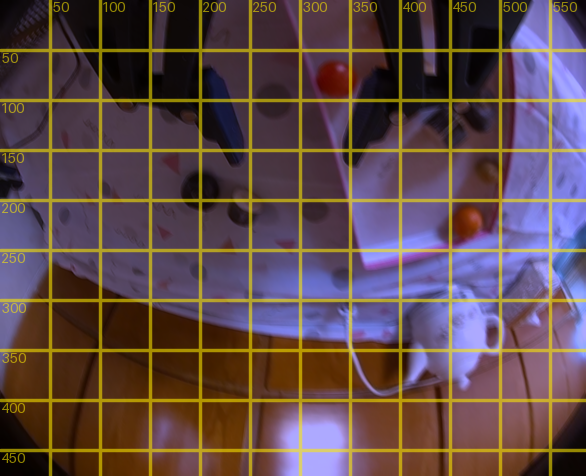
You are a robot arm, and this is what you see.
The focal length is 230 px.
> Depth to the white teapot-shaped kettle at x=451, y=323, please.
~11.0 inches
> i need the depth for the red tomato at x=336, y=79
~5.2 inches
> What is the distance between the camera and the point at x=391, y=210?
~9.0 inches
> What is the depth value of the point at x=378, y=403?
~12.0 inches
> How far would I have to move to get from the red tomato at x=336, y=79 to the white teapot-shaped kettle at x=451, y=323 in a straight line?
~15.2 inches
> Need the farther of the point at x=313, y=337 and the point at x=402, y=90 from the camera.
The point at x=313, y=337
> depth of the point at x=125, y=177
~9.1 inches
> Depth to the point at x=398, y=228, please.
~9.6 inches
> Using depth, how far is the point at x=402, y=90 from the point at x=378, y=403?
~19.0 inches
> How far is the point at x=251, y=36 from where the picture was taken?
~5.2 inches
